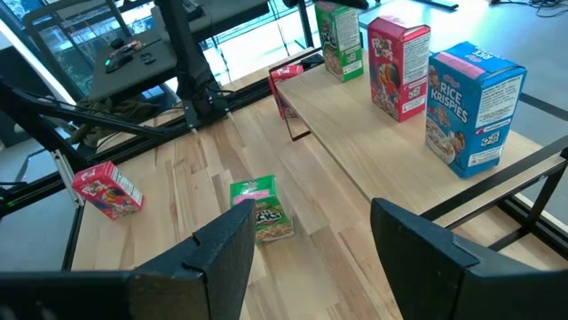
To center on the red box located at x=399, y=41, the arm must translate right.
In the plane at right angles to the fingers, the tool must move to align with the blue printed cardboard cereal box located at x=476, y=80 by 14.6 cm right and 3.5 cm up.
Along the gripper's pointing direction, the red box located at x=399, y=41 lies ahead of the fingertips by 25.8 cm.
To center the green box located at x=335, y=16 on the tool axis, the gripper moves 6.0 cm right and 10.8 cm up.
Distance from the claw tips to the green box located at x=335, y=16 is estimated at 40.6 cm.
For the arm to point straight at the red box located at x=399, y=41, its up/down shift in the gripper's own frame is 6.9 cm up.
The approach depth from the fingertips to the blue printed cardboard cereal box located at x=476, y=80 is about 15.2 cm.
